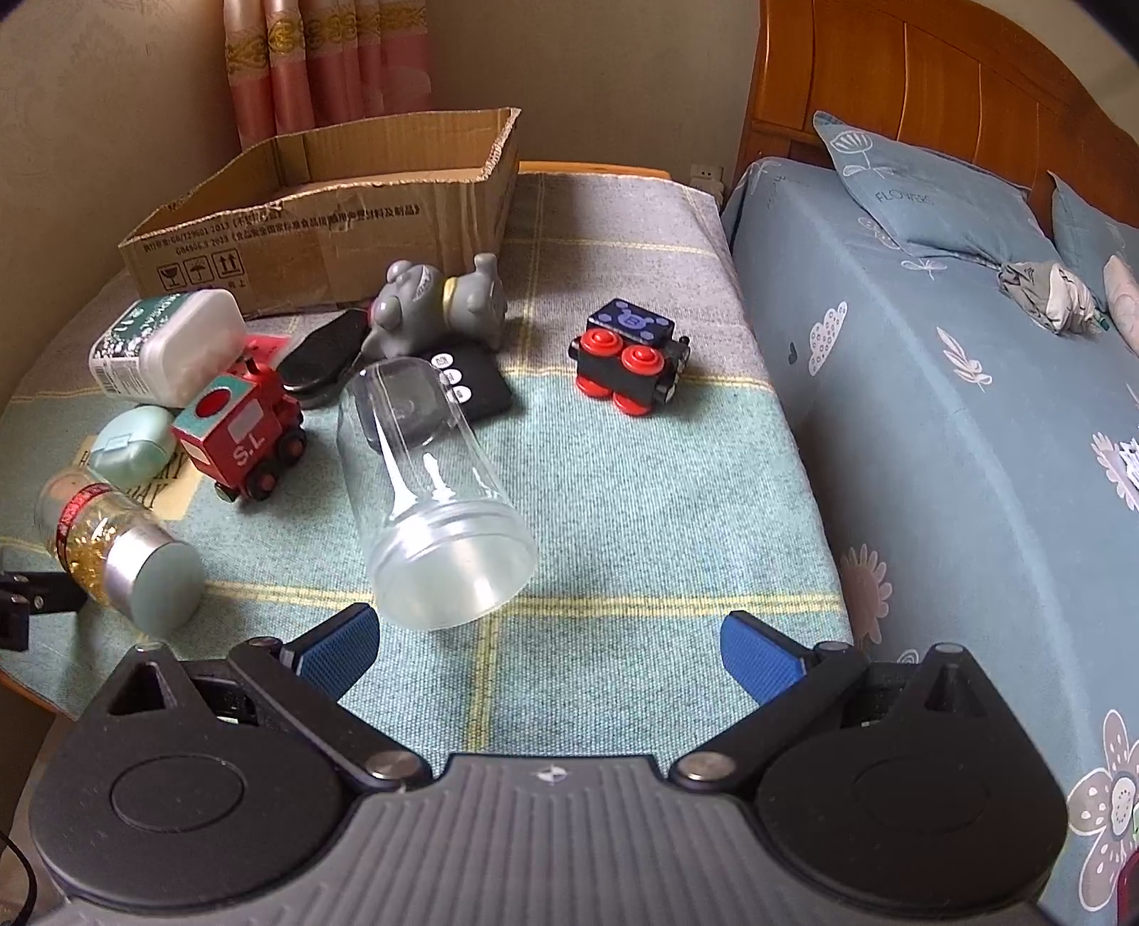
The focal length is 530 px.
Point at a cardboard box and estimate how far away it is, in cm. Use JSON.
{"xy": [306, 220], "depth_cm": 24.5}
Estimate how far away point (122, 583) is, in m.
0.138
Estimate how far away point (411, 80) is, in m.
0.753
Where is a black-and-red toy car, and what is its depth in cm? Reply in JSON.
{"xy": [631, 361], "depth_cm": 22.8}
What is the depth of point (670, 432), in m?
0.240
